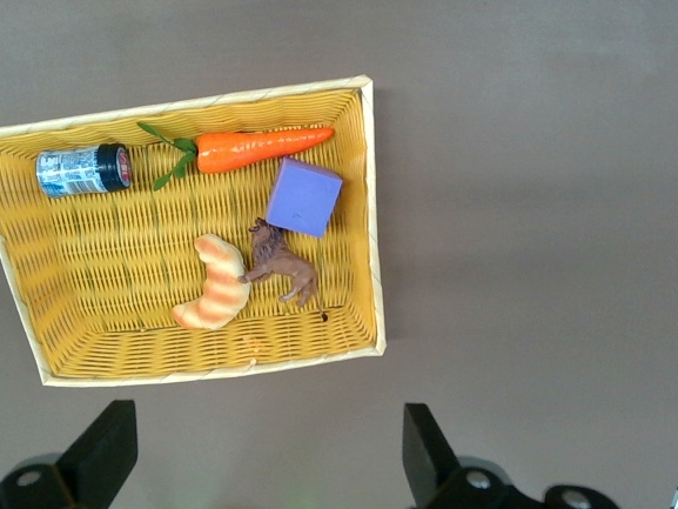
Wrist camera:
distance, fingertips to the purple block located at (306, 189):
0.30 m
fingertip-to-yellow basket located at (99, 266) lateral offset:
0.22 m left
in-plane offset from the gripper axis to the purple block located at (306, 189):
0.01 m right / 0.08 m up
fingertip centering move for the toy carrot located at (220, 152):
0.07 m left / 0.12 m up
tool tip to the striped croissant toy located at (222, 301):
0.35 m
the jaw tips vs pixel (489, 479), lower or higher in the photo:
higher
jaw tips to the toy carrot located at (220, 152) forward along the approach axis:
0.31 m
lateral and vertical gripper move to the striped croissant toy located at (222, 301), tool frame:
0.08 m left / 0.04 m down
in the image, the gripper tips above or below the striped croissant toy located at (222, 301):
below
